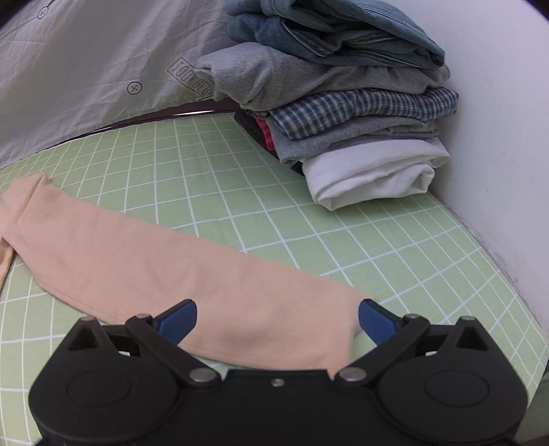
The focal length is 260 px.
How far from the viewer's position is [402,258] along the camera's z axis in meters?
0.251

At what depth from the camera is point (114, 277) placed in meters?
0.186

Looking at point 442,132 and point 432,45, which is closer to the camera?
point 432,45

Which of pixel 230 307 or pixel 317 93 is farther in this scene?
pixel 317 93

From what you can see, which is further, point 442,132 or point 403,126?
point 442,132

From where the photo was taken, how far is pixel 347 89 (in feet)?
0.753

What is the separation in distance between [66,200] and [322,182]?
320 millimetres

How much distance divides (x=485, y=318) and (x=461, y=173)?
221mm

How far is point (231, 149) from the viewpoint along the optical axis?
36.6 cm

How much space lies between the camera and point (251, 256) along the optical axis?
0.227 metres

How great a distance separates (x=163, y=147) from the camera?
0.353 m

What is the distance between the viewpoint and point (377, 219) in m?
0.292

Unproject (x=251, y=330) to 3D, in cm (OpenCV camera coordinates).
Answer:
(-2.1, 6.6, 17.2)

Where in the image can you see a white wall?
(498, 137)

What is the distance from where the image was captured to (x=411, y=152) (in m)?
0.265

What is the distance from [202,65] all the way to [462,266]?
38.8 cm

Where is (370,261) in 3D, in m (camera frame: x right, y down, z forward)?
(0.089, 0.024, 0.243)

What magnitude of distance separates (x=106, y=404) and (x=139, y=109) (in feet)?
1.685
